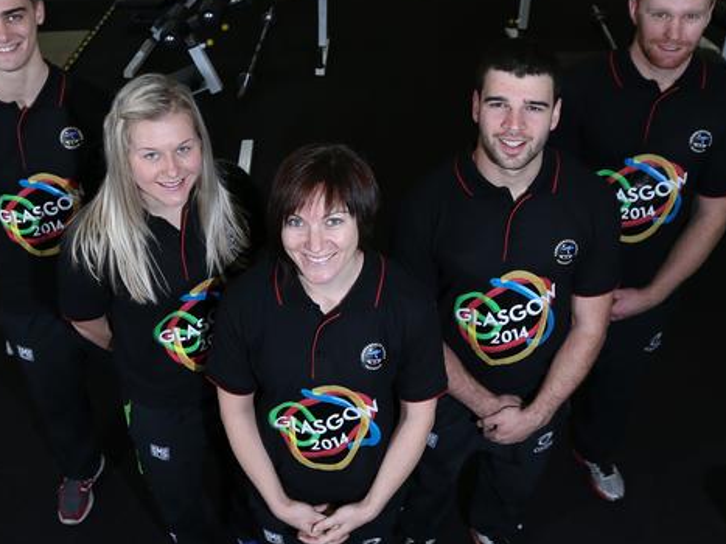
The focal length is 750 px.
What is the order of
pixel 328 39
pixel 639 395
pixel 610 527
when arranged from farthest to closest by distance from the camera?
pixel 328 39, pixel 639 395, pixel 610 527

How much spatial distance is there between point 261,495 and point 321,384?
396mm

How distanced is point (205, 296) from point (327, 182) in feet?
1.70

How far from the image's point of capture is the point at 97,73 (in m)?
6.03

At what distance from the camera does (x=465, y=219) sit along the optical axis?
1.77 m

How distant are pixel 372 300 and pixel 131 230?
0.57 meters

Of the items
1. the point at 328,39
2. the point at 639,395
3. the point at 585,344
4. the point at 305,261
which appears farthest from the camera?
the point at 328,39

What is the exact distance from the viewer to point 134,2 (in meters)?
5.61

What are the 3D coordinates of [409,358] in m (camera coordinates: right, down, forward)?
(0.10, 0.19, 1.65)

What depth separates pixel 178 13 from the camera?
17.7 feet

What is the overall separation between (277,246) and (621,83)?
3.63ft

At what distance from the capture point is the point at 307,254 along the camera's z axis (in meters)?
1.50

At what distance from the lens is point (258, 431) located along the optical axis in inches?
70.4

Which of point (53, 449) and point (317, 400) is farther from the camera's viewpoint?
point (53, 449)

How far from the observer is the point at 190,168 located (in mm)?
1706

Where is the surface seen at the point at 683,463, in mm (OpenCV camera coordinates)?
(1219, 731, 2823)

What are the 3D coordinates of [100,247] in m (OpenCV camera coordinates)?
(-0.60, -0.05, 1.70)

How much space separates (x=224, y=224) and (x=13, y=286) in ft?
2.60

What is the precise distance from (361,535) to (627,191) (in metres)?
1.19

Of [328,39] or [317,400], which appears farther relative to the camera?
[328,39]

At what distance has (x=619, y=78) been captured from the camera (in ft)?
6.77

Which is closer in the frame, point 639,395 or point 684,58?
point 684,58

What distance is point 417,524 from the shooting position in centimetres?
229
